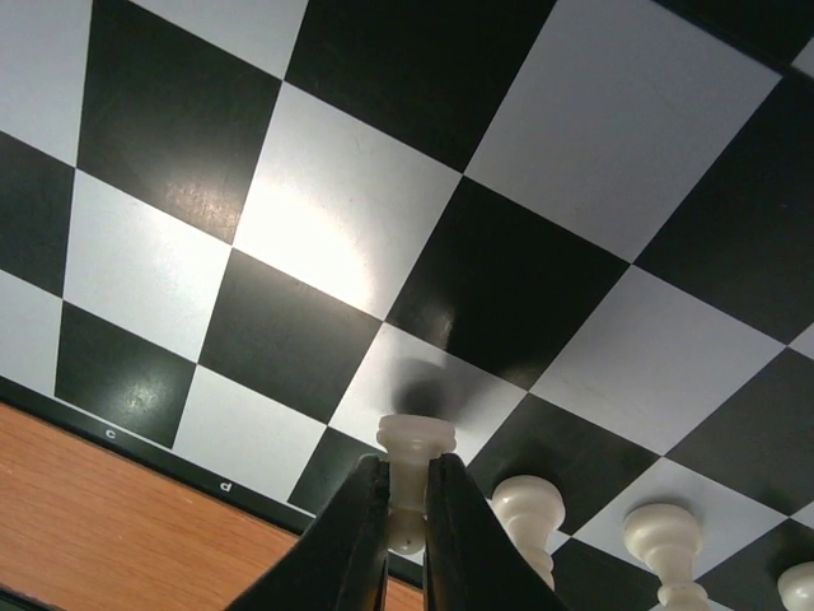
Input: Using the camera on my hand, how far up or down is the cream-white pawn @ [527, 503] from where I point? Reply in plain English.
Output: To line the gripper up with the cream-white pawn @ [527, 503] in its own frame, it must move 0.5 in down.
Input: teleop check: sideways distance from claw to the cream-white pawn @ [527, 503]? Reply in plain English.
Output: Lining my fingers up with the cream-white pawn @ [527, 503] takes a sideways move of 0.9 in to the right.
